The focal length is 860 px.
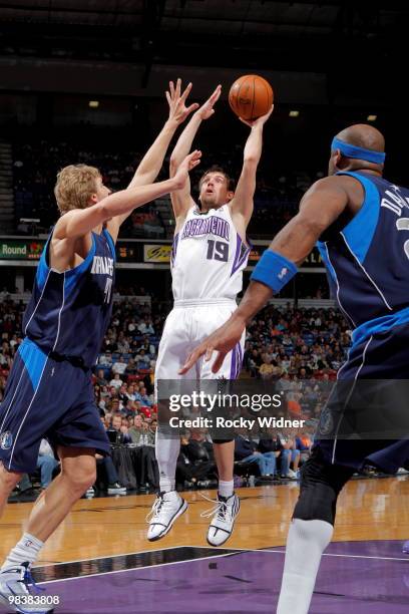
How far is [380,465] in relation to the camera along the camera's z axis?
11.2ft

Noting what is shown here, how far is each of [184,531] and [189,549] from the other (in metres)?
1.58

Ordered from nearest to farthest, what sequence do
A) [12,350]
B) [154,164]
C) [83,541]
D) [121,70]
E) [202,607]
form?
[202,607]
[154,164]
[83,541]
[12,350]
[121,70]

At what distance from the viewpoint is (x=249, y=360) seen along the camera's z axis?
22.3m

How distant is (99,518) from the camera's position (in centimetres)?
955

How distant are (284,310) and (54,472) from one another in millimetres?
15893

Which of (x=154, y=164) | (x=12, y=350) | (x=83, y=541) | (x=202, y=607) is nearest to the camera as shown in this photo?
(x=202, y=607)

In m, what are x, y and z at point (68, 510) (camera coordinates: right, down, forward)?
(-0.72, 1.08, 4.59)

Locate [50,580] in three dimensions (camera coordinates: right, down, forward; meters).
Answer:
(-0.95, 1.68, 5.31)

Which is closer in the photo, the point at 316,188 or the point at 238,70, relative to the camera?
the point at 316,188

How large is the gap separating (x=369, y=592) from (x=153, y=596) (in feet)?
4.05

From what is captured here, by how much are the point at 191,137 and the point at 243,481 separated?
9502 millimetres

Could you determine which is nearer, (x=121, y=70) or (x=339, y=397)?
(x=339, y=397)

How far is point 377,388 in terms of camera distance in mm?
3447

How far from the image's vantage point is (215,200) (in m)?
6.18

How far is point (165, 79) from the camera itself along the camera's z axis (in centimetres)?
2688

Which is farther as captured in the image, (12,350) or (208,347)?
(12,350)

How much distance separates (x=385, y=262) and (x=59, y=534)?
5.64 m

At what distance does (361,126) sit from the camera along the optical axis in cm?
377

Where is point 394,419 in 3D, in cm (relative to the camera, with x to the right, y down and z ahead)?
(76, 45, 346)

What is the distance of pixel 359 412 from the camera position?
346 cm

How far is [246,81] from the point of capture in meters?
6.04

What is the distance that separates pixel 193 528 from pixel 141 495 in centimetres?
402
